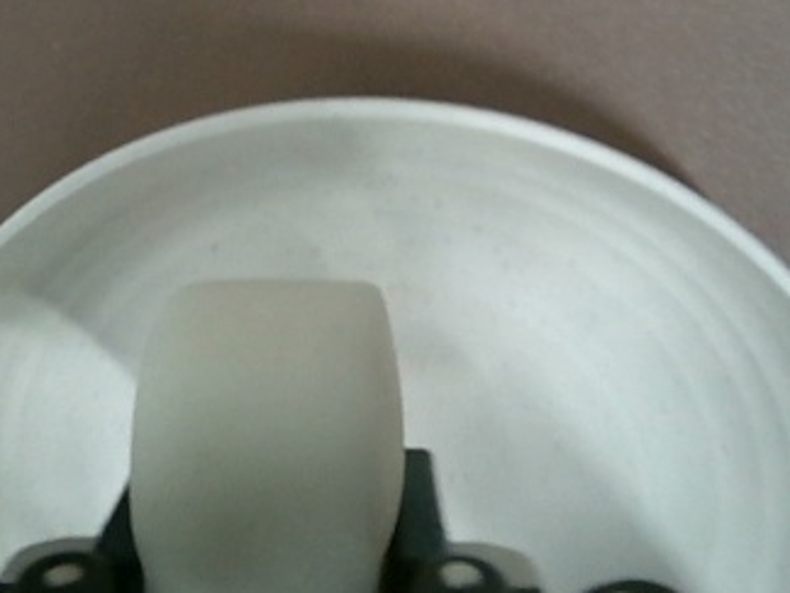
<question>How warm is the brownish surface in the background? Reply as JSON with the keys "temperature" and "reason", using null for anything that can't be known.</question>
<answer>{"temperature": null, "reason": "A photo does not show how warm the surface is, so I can't tell."}</answer>
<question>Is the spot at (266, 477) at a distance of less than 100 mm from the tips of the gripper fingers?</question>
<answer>yes</answer>
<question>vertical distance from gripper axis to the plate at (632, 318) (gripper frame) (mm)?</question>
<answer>Shift 35 mm up to line up.</answer>
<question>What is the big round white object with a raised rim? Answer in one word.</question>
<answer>Plate</answer>
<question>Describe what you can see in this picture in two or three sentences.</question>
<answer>A large white plate with a raised rim sits on a brownish surface, with soft shadows across it. In front of it, at the bottom of the view, is a smooth pale piece with rounded corners, with black parts on both sides of it. The picture is rather blurry.</answer>
